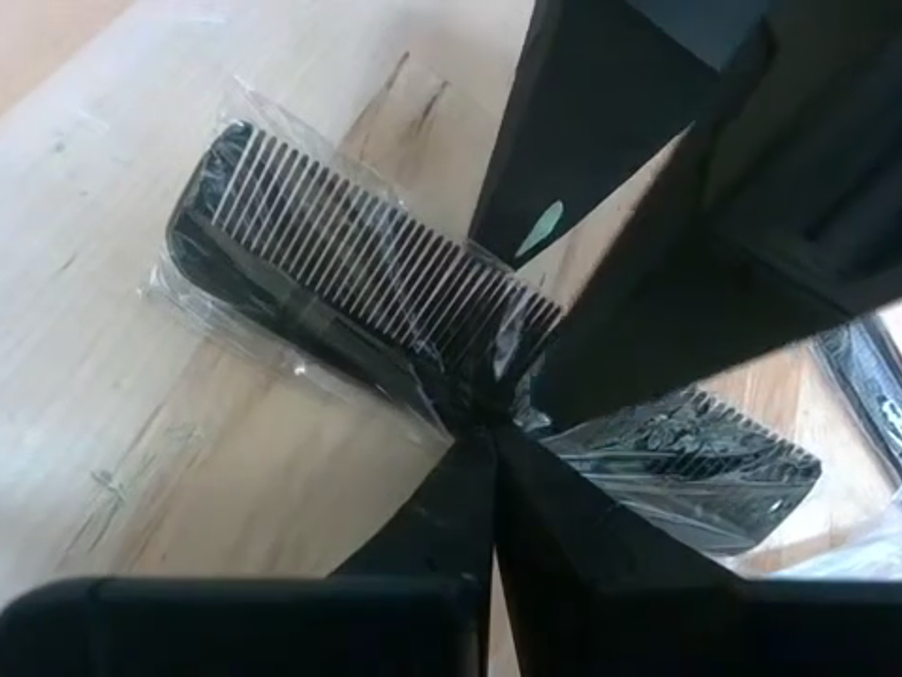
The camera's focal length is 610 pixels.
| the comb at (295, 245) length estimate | 6 cm |
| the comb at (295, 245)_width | 3 cm |
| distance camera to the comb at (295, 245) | 10 cm |
